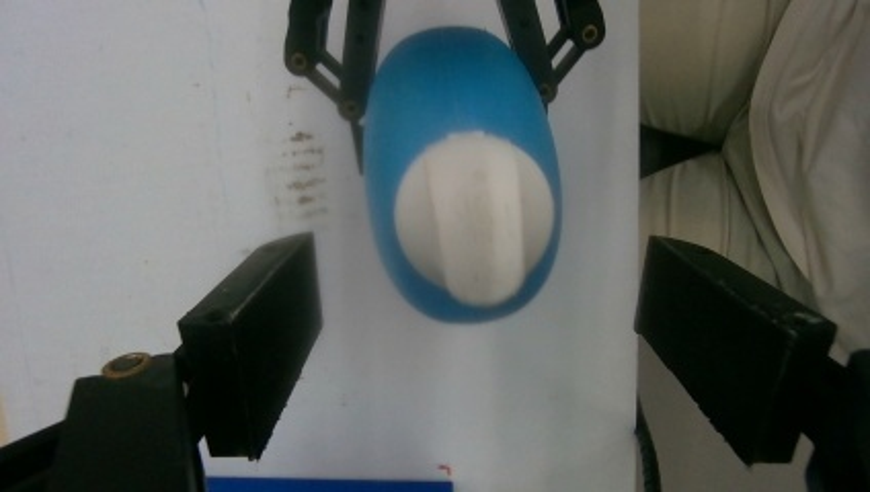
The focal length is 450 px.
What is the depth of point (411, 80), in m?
0.117
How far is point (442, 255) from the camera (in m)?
0.090
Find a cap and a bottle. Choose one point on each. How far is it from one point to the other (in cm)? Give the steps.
Cap: at (477, 232), depth ≈ 8.8 cm
Bottle: at (462, 93), depth ≈ 10.8 cm
Difference across the image ≈ 3.4 cm
Depth difference = 10.8 - 8.8 = 2.0 cm
Straight-line distance = √(difference across the image² + depth difference²) = √(3.4² + 2.0²) = 3.9 cm
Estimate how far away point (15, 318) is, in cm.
34.9
